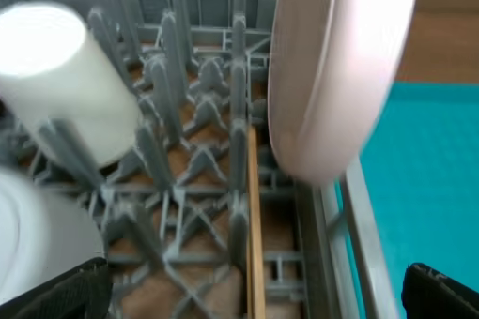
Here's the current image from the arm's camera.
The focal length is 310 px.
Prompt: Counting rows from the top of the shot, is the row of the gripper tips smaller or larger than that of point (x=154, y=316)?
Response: smaller

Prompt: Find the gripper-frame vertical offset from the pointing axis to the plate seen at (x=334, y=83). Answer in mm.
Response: up: 51 mm

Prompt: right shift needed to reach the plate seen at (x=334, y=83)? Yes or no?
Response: yes

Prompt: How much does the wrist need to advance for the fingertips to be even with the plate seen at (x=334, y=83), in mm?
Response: 46 mm

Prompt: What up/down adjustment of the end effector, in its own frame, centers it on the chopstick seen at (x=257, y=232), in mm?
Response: down: 50 mm

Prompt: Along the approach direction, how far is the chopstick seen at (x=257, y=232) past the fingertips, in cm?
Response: 9 cm

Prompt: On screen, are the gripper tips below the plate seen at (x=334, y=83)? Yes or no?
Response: yes

